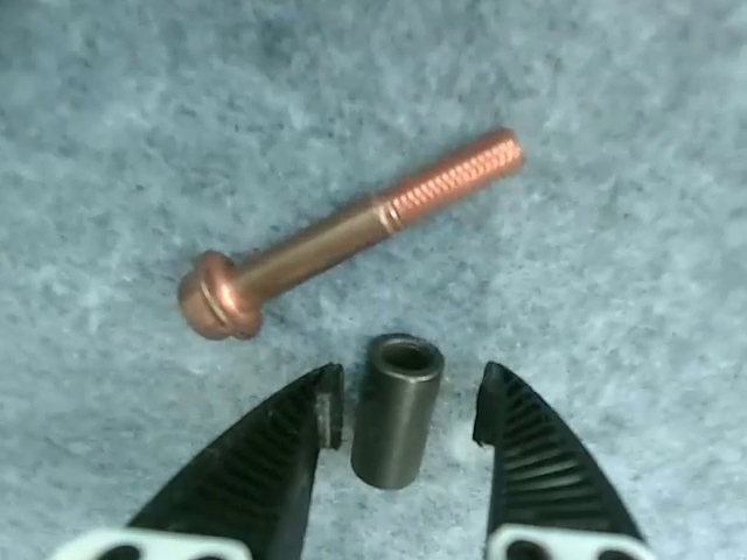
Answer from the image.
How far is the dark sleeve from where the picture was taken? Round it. 4 inches
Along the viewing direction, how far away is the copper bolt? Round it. 4 inches
